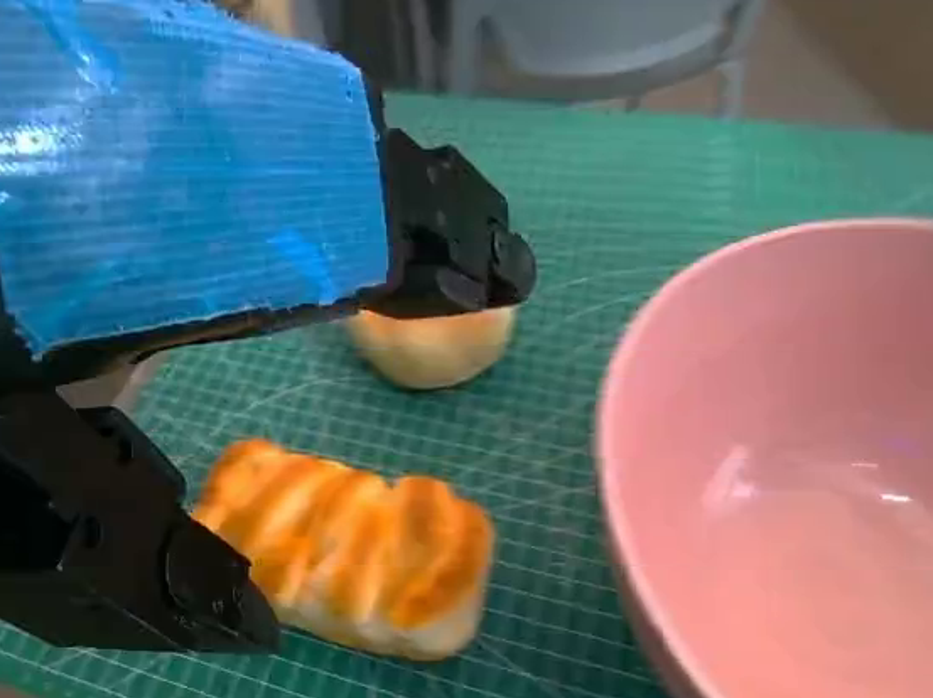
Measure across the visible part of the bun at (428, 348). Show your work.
True size ≈ 6.8 cm
Opposite edges: (357, 351), (507, 346)
Size in pixels = √((507 - 357)² + (351 - 346)²) = 150 px
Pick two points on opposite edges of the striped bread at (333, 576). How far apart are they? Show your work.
True size ≈ 6.0 cm
Opposite edges: (320, 638), (357, 470)
Size in pixels = √((357 - 320)² + (638 - 470)²) = 172 px
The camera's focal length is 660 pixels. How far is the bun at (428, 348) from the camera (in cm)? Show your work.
Distance from the camera = focal length × true size / size in pixels = 660 × 6.8 / 150 = 29.9 cm
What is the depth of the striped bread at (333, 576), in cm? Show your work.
Distance from the camera = focal length × true size / size in pixels = 660 × 6.0 / 172 = 23.0 cm
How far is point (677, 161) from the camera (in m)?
0.39
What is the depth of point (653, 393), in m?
0.22
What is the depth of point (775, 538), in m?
0.24
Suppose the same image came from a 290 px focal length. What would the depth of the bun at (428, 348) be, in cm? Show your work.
Distance from the camera = focal length × true size / size in pixels = 290 × 6.8 / 150 = 13.1 cm
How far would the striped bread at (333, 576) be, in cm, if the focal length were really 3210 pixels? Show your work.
Distance from the camera = focal length × true size / size in pixels = 3210 × 6.0 / 172 = 112.0 cm
